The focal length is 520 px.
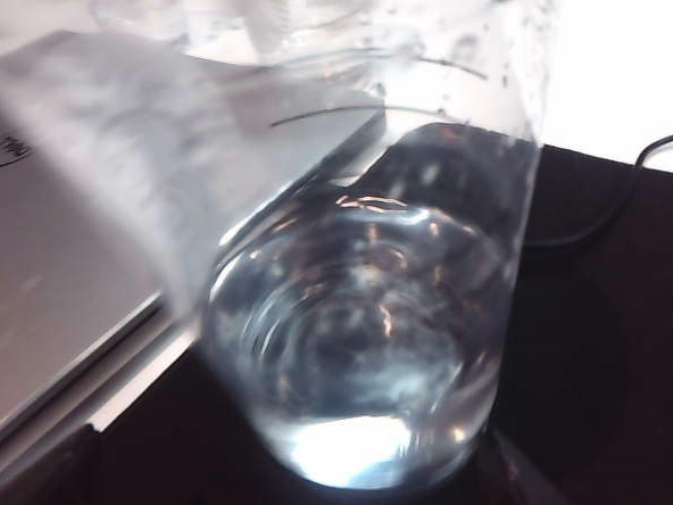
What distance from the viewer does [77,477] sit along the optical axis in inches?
3.39

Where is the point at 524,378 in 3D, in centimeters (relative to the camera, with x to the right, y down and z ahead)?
(5.2, 3.5, 14.3)

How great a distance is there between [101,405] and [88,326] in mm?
25

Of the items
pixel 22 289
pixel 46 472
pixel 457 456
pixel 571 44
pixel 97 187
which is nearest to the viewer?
pixel 46 472

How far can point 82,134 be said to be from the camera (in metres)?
0.273

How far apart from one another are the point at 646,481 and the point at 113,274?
0.171m

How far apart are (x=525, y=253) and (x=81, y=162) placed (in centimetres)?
20.8

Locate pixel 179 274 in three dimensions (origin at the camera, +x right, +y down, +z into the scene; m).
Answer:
(-0.056, 0.008, 0.185)

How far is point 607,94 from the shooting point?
0.247 m

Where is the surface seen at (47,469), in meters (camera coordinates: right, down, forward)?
(-0.045, 0.034, 0.082)

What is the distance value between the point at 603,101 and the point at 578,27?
3.48 inches

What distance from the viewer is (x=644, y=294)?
156 millimetres

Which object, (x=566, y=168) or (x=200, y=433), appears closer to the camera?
(x=200, y=433)

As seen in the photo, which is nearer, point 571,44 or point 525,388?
point 525,388

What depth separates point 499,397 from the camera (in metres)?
0.141

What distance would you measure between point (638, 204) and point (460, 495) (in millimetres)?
124

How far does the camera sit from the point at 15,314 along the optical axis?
179 millimetres

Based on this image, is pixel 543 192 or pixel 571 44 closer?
pixel 543 192

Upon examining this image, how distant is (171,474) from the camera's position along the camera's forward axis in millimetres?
142

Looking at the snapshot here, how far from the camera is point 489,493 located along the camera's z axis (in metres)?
0.093

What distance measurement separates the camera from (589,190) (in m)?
0.194

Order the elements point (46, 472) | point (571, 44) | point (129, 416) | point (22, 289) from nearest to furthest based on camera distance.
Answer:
point (46, 472), point (129, 416), point (22, 289), point (571, 44)
